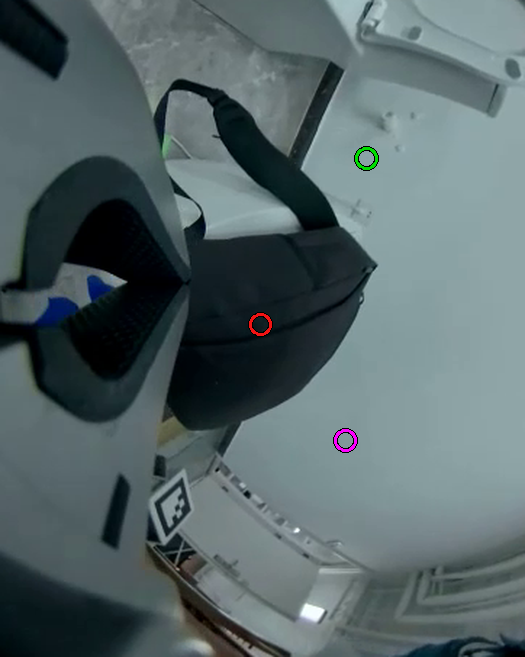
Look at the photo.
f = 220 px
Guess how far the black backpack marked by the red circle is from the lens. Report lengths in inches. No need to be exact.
roughly 9in
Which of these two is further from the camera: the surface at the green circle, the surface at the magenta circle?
the surface at the magenta circle
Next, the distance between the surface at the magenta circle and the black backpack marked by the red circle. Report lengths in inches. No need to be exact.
roughly 46in
